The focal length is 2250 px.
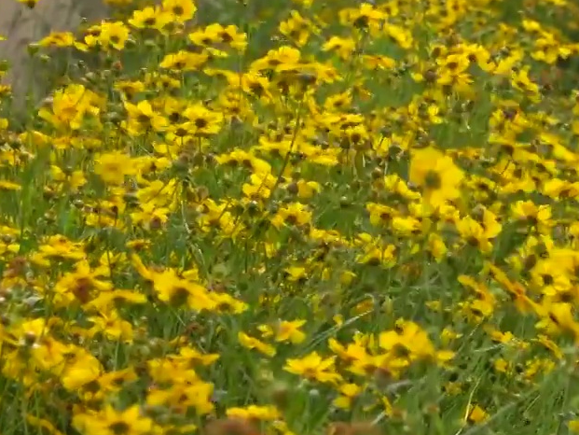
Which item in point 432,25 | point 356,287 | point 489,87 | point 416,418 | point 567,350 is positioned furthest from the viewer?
point 432,25

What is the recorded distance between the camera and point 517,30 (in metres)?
8.14

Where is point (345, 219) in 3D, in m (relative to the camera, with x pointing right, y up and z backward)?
(0.11, 0.00, -4.62)

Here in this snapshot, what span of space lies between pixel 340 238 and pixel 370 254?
0.12 m

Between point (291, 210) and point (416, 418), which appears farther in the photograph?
point (291, 210)

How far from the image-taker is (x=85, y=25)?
18.9 ft

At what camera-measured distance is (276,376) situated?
3.43 metres

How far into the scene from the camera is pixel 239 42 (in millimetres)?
4652

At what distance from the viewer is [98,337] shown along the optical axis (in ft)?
11.3

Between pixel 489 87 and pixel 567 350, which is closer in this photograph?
pixel 567 350

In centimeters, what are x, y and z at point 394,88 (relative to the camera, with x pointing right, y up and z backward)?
(29, 36, -623)

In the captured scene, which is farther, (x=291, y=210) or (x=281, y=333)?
(x=291, y=210)

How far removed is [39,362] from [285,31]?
222 cm

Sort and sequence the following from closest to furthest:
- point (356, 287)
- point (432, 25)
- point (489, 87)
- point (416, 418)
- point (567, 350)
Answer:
point (416, 418) < point (567, 350) < point (356, 287) < point (489, 87) < point (432, 25)

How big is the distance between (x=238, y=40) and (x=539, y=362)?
46.1 inches

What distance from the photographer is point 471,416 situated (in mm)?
3555

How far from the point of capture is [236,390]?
3.59 m

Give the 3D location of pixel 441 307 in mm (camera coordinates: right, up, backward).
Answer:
(250, -148, -3702)

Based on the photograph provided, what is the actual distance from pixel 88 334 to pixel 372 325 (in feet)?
3.04

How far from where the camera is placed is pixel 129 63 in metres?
7.28

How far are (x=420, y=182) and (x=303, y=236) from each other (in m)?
0.58

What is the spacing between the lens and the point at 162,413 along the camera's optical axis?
2713 millimetres

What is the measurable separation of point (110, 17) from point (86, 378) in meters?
6.72
